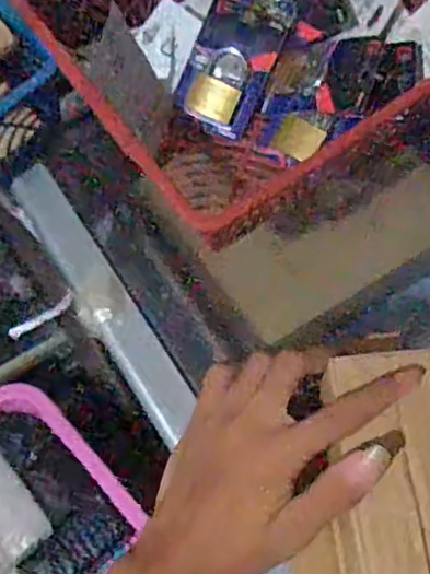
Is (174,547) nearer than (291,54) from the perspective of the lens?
Yes

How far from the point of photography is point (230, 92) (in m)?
0.509

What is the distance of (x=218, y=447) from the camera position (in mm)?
385

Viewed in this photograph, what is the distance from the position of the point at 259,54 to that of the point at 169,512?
320 millimetres

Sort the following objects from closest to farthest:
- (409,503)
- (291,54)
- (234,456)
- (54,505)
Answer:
(409,503)
(234,456)
(291,54)
(54,505)

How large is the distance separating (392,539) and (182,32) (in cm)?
37.6

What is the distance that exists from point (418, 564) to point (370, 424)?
71mm

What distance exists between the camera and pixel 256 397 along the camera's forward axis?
1.263 ft

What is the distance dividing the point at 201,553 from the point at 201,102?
31.2cm

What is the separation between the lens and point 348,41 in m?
0.513

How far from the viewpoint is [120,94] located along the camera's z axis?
517 mm

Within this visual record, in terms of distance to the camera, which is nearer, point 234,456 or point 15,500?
point 234,456

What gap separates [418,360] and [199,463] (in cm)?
13.3

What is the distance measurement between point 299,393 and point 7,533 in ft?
2.219

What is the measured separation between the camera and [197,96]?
51.5 centimetres

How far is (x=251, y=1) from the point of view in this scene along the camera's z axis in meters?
0.522

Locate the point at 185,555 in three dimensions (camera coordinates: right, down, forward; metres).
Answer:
(-0.015, 0.142, 0.370)

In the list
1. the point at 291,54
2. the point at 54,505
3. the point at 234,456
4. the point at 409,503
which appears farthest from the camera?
the point at 54,505

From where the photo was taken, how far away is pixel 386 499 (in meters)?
0.347

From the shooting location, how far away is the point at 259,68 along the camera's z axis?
50.4 centimetres

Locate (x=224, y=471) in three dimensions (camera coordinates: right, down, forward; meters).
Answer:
(0.006, 0.100, 0.380)

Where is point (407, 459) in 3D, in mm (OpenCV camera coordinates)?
(98, 88, 351)

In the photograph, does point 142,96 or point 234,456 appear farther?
point 142,96
